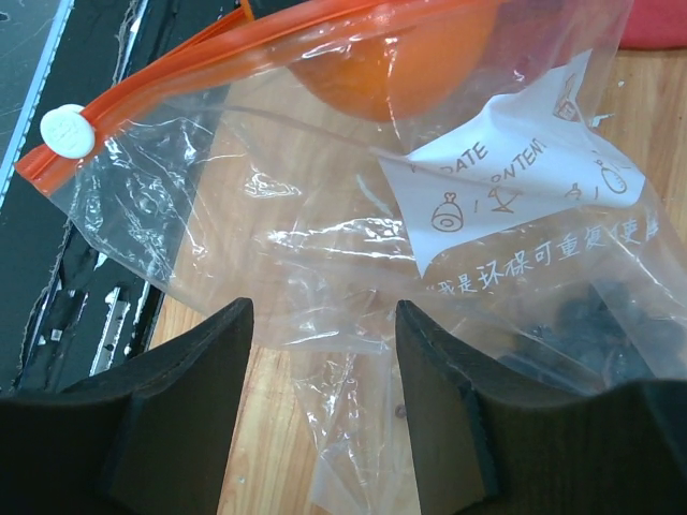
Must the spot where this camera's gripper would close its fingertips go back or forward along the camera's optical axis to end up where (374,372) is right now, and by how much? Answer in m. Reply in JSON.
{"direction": "forward", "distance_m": 0.090}

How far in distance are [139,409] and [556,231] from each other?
0.224 metres

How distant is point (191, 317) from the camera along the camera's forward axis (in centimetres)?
25.6

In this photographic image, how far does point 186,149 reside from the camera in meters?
0.274

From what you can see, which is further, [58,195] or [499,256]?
[58,195]

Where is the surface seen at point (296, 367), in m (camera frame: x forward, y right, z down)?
(0.244, -0.026, 0.066)

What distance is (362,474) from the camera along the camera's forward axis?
0.232 m

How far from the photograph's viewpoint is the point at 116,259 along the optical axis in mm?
267

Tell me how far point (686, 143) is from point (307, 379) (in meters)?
0.257

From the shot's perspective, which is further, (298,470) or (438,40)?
(298,470)

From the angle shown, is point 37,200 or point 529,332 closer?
point 529,332

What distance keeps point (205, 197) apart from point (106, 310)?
9.5 cm

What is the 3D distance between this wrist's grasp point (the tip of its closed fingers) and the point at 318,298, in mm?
100

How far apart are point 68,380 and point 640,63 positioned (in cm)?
39.9

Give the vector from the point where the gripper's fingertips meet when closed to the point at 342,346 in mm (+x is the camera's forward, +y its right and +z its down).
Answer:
(94, 8, 34)

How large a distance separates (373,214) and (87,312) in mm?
192

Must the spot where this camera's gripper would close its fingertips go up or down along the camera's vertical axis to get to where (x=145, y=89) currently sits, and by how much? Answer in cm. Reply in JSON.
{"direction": "up", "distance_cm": 7.2}

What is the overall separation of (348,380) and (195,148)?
17.7cm

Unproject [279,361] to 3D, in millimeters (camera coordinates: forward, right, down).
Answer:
(246, -36, 63)

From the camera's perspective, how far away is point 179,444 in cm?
8.2

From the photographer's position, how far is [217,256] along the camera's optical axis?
0.859 feet

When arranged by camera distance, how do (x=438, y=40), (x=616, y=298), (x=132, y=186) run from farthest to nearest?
1. (x=132, y=186)
2. (x=616, y=298)
3. (x=438, y=40)

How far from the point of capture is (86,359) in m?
0.260

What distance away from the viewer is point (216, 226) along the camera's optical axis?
266 millimetres

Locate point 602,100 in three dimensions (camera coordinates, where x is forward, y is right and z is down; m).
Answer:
(0.246, 0.156, -0.092)

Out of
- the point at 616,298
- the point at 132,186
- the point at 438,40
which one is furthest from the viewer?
the point at 132,186

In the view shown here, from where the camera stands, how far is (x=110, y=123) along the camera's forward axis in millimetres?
135
